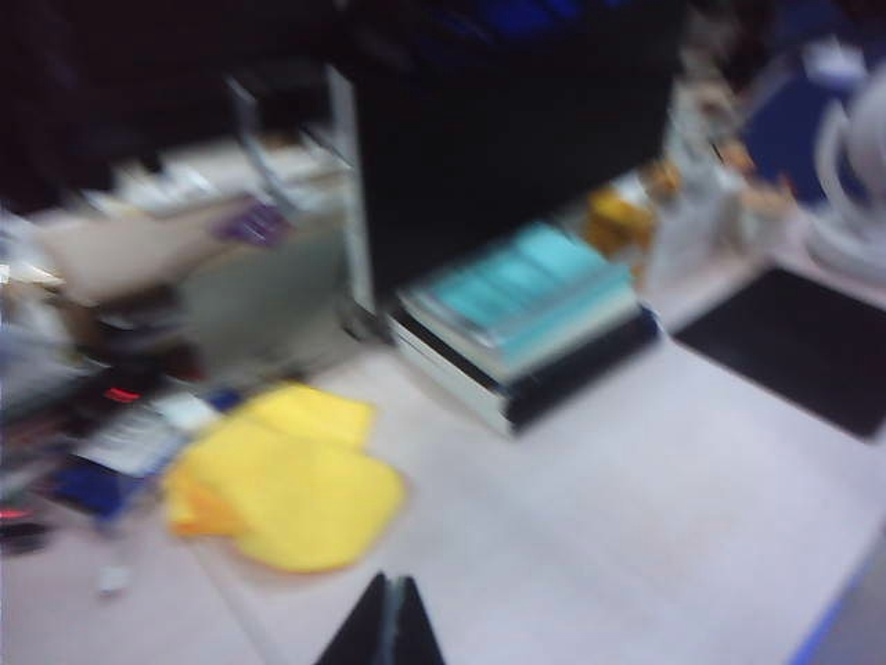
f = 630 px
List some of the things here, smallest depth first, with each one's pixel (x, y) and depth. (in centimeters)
black monitor: [463, 123]; 56.4 cm
yellow cloth: [285, 475]; 59.9 cm
blue plastic object: [105, 493]; 60.4 cm
stack of books: [512, 329]; 71.3 cm
purple object: [260, 225]; 76.6 cm
black mouse pad: [823, 349]; 86.0 cm

